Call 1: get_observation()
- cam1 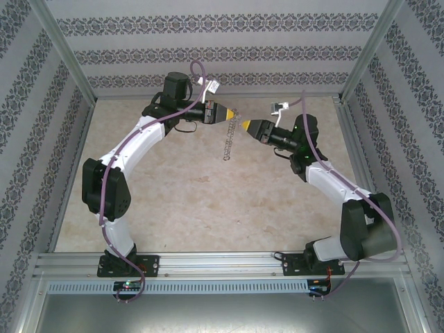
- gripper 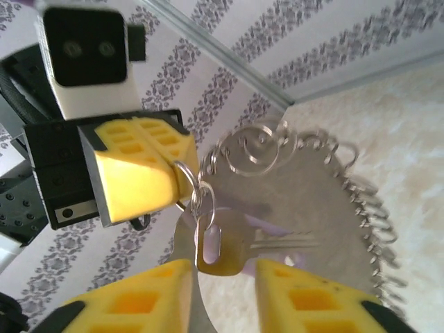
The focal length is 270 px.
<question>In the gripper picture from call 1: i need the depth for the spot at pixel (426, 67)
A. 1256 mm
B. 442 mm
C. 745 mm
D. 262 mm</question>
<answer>B</answer>
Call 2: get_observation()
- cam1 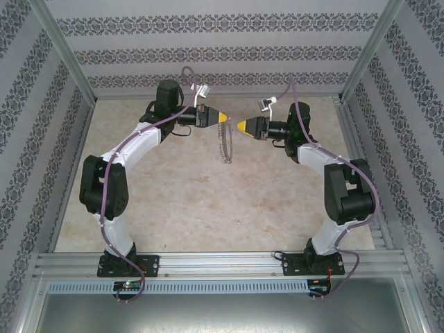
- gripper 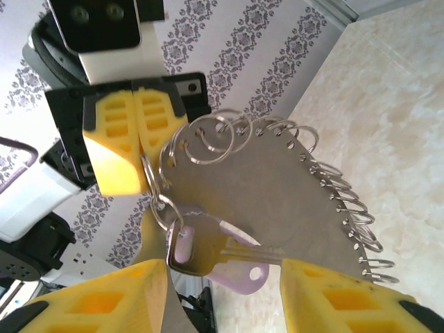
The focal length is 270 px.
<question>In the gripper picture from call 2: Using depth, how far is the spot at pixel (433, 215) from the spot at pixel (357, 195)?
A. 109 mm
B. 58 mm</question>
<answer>A</answer>
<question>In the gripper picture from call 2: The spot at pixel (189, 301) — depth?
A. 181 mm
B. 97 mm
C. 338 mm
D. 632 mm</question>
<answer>D</answer>
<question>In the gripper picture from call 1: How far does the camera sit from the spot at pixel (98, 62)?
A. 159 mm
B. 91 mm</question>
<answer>A</answer>
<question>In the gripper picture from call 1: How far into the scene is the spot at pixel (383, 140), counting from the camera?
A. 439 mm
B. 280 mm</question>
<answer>A</answer>
